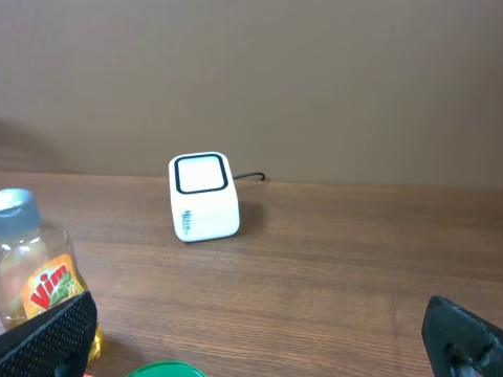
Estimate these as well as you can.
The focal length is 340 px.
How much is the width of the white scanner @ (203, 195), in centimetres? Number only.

8.7

